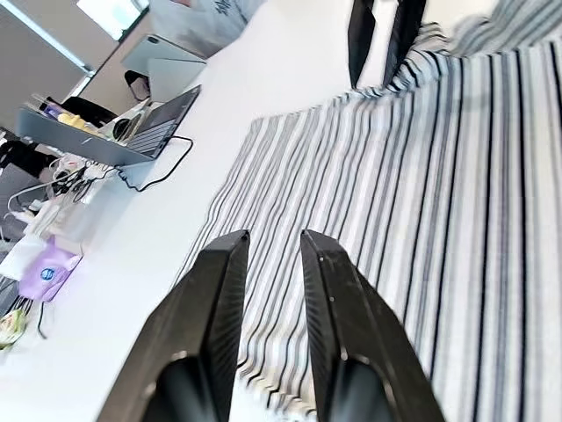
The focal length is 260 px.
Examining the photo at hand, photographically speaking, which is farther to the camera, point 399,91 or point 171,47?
point 171,47

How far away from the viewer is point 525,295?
14.3 centimetres

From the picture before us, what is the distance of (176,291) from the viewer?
6.4cm

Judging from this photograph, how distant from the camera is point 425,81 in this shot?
255 mm

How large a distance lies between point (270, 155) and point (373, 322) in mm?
327

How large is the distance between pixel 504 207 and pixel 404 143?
99 mm

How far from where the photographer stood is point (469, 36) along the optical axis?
9.79 inches

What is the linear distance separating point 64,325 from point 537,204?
655mm

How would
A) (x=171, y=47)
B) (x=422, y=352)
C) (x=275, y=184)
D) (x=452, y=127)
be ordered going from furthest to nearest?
1. (x=171, y=47)
2. (x=275, y=184)
3. (x=452, y=127)
4. (x=422, y=352)

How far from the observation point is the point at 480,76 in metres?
0.225

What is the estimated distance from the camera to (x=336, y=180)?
0.265 metres

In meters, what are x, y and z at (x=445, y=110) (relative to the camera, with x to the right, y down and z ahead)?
(0.141, -0.099, 0.230)

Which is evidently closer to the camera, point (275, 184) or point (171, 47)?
point (275, 184)

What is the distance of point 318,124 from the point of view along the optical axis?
1.089ft

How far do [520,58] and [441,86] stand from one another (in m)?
0.058

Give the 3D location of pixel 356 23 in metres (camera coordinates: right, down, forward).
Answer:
(0.057, -0.156, 0.205)

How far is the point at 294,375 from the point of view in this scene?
187 mm
